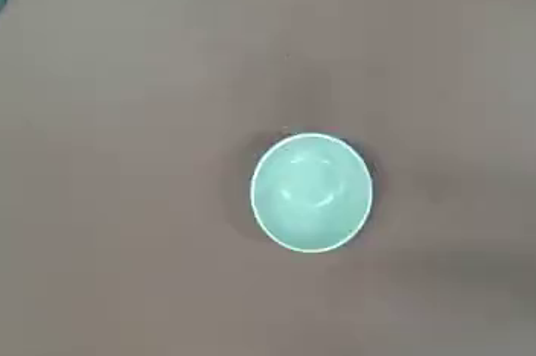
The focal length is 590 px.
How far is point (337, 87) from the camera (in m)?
0.619
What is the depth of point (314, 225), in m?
0.627
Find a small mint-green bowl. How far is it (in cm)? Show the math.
Pixel: (311, 189)
Endpoints: (250, 193), (373, 193)
Span in the image = 373 - 250 = 123 px
True span ≈ 12.5 cm
Distance = focal length · true span / span in the image = 590 · 12.5 / 123 = 60.0 cm
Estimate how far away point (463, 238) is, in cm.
65.0
